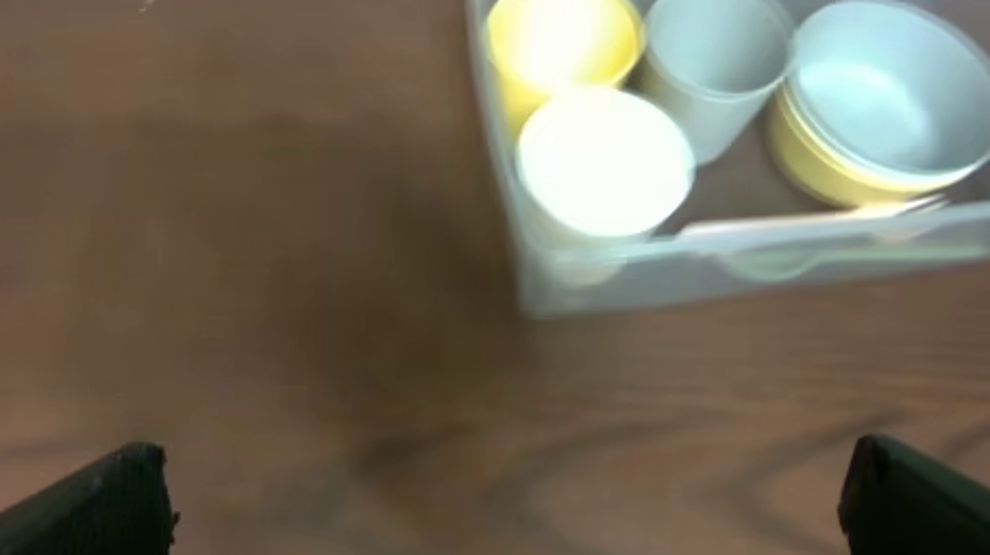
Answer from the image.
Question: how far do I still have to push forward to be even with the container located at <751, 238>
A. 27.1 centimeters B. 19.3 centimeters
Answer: B

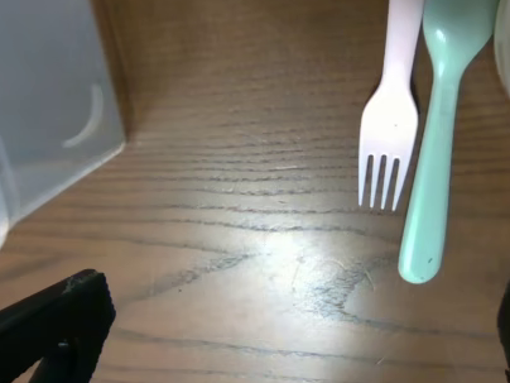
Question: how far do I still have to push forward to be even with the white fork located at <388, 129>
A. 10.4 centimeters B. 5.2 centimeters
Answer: A

